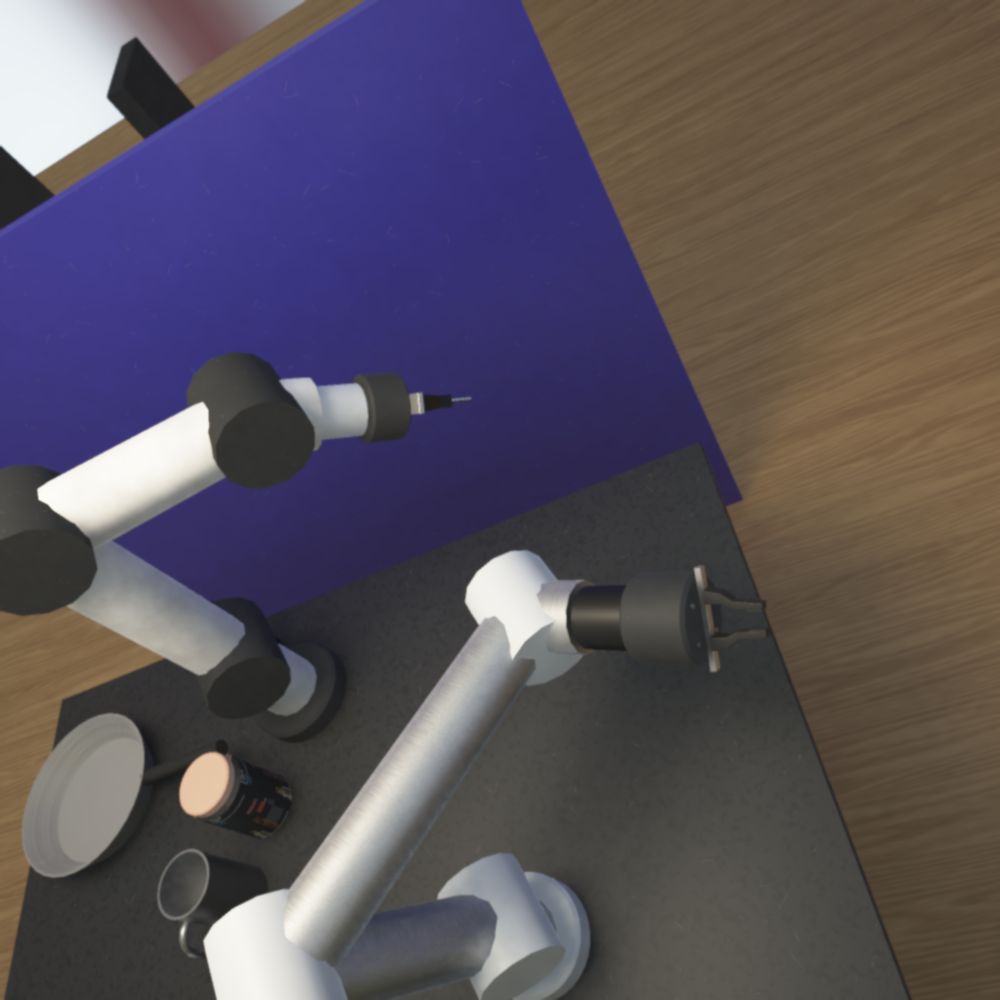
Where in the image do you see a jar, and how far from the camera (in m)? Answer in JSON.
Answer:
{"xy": [235, 795], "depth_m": 1.056}

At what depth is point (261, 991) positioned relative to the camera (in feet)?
2.10

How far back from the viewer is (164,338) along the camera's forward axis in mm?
1266

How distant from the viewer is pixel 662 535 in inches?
43.37

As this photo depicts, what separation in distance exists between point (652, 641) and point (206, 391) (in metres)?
0.54

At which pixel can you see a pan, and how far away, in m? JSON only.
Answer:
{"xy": [93, 794], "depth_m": 1.318}

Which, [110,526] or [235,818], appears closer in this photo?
[110,526]

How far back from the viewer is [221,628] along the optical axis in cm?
104.5

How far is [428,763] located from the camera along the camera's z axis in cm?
74.6

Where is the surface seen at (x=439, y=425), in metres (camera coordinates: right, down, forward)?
(-0.108, -0.132, 1.498)

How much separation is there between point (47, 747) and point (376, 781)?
2.09m

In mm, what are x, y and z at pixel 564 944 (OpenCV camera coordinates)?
(66, 457, 865)

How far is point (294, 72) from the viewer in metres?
0.99

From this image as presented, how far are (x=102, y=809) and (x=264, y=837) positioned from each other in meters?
0.34

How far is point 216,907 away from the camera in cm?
102.1

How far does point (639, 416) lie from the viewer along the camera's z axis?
1.55 metres

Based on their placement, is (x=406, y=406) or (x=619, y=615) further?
(x=406, y=406)

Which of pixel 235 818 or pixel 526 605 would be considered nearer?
pixel 526 605

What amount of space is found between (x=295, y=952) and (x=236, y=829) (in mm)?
469
